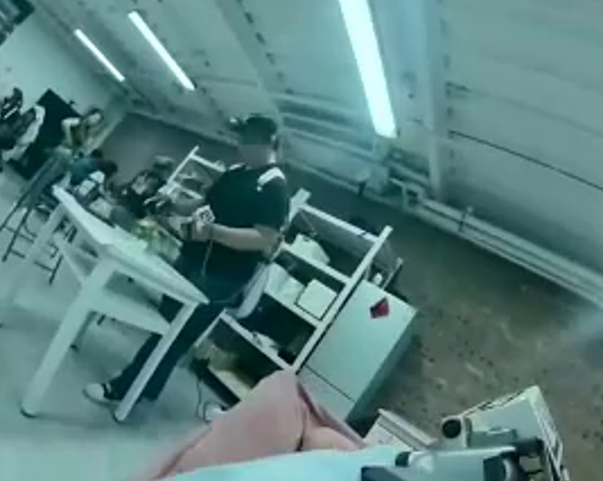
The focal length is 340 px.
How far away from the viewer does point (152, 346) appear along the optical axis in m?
1.658

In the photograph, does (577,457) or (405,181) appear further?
(405,181)

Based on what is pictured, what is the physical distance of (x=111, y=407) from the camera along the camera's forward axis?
61.63 inches

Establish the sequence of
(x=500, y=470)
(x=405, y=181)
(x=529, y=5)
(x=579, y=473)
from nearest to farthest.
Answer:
(x=500, y=470), (x=529, y=5), (x=579, y=473), (x=405, y=181)

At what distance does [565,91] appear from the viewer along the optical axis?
162.4cm

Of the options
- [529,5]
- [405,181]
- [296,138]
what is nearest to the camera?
[529,5]

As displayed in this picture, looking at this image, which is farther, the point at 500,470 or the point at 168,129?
the point at 168,129

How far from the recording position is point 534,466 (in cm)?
15.4

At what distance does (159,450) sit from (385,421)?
1493mm

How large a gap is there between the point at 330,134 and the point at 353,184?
640 mm

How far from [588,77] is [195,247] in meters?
2.326

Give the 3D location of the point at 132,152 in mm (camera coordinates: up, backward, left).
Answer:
(1546, -5665, 2877)

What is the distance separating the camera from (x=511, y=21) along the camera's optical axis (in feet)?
5.122

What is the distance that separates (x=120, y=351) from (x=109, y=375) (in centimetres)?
47.2

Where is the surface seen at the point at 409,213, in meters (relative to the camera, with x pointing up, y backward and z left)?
(0.301, -3.453, -1.113)

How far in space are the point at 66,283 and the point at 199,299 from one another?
197.5 cm

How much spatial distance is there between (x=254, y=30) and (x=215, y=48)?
2.976ft

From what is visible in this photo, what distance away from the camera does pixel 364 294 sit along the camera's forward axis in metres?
2.609

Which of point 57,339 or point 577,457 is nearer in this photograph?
point 57,339

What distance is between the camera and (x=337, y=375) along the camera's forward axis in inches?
93.81

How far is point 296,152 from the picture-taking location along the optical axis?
4.186 meters

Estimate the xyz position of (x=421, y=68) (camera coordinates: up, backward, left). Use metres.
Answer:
(1.147, -2.091, -0.747)

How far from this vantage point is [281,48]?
318.9 cm
